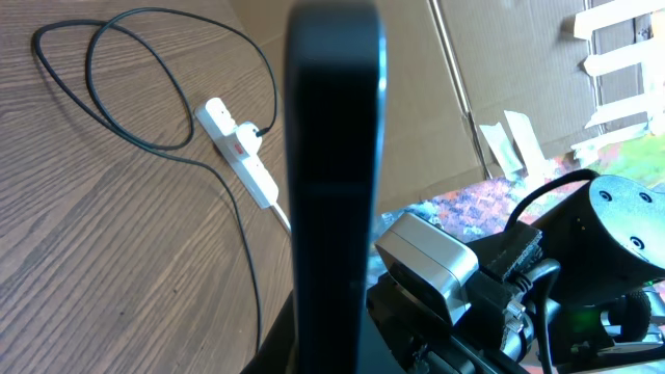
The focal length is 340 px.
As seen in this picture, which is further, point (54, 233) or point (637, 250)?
point (54, 233)

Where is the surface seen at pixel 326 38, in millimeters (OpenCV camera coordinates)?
(-1, -18, 41)

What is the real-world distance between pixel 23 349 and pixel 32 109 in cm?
20.4

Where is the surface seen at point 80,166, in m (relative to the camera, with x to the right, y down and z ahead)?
(-0.247, -0.020, 0.326)

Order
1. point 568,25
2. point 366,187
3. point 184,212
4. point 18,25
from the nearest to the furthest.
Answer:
point 366,187
point 18,25
point 184,212
point 568,25

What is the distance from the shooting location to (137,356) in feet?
1.024

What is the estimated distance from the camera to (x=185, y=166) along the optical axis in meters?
0.465

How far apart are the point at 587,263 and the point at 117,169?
417 mm

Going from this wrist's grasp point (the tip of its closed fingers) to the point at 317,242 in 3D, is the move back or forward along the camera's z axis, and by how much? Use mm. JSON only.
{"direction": "back", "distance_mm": 44}

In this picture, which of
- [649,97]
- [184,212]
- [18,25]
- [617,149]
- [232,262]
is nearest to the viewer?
[18,25]

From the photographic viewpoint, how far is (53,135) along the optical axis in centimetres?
31.3

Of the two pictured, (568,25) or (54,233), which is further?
(568,25)

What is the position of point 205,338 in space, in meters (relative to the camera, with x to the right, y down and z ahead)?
(-0.150, 0.176, 0.392)

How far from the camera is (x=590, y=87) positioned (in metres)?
0.842

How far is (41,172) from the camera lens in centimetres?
29.2

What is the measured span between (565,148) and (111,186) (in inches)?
41.37

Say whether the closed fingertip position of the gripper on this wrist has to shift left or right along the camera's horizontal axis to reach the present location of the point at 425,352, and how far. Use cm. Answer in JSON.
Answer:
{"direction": "right", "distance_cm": 4.7}

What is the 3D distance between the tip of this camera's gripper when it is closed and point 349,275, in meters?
0.045

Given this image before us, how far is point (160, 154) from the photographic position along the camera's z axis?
42.6 centimetres

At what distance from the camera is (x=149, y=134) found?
1.396ft

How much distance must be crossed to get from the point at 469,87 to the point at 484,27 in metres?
0.141

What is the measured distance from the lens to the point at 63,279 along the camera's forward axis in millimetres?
279

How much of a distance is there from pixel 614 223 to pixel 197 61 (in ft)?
2.010

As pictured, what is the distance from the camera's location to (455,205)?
1.058 meters

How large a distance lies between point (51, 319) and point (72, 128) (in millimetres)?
181

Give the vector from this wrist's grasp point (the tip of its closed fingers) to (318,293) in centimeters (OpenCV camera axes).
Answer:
(-0.2, -1.6, -3.9)

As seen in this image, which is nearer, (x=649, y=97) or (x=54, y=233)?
(x=54, y=233)
